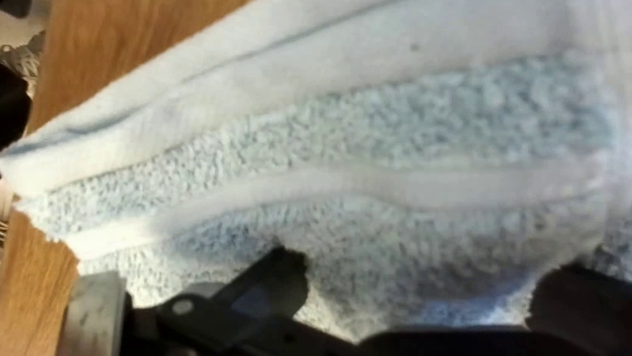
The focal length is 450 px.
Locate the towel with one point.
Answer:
(459, 110)

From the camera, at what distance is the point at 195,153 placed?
0.120m

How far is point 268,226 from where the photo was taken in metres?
0.125

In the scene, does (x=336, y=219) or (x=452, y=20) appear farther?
(x=336, y=219)

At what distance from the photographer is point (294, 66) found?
0.105 m

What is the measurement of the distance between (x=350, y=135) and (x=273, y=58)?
0.084ft

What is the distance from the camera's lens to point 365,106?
0.345ft

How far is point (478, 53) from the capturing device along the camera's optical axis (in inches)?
3.73

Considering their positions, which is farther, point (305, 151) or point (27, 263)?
point (27, 263)

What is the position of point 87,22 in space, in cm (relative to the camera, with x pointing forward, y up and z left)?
(11.6, 3.9, 5.8)

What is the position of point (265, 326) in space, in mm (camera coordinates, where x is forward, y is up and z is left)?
(86, -29, 10)

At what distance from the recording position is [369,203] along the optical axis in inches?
4.53

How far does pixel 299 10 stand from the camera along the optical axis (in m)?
0.101

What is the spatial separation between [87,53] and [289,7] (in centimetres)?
5.9

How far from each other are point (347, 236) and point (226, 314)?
0.127ft

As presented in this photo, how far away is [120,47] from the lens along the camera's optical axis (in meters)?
0.118

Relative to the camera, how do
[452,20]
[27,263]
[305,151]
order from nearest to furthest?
[452,20], [305,151], [27,263]

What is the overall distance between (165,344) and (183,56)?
6.7cm
